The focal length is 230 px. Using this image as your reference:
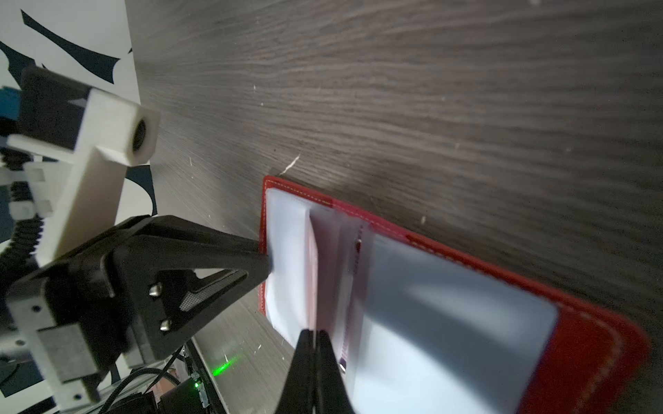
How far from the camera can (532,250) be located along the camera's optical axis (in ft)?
0.222

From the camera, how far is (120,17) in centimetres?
41.3

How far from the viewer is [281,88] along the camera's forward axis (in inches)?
5.12

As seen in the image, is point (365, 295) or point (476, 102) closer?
point (476, 102)

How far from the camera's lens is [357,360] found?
119 millimetres

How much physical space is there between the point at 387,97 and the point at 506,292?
0.074m

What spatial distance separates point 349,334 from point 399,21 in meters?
0.128

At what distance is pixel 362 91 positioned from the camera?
95 mm

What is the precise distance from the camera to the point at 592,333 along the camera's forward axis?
6.2cm

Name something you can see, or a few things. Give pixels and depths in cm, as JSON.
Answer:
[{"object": "pale blue card", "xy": [448, 304], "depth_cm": 8.4}]

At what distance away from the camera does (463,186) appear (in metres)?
0.076

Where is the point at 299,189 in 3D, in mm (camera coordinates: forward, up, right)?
(134, 10, -12)

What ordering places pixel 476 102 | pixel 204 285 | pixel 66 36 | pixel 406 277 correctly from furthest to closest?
1. pixel 66 36
2. pixel 204 285
3. pixel 406 277
4. pixel 476 102

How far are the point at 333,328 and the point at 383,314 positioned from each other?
0.034 m

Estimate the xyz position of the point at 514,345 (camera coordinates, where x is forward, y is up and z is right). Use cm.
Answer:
(7.3, -4.0, 6.2)

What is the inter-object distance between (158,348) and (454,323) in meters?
0.148

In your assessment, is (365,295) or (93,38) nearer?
(365,295)

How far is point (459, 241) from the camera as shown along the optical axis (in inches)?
3.18
